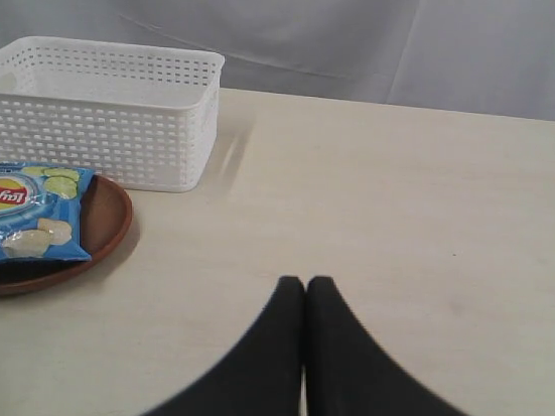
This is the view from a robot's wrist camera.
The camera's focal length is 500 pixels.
1. Camera-to-spot at 402,407 range? Use inches.
2.6 in
2. I want to know how far the spot at 201,368 is from the spot at 319,262. Use inches.
5.0 in
3. Please tell me the depth of the spot at 277,273 as seen from the camera. Use inches.
15.0 in
4. Could you estimate how far the spot at 201,368 is from the camera? Use inches.
12.2 in
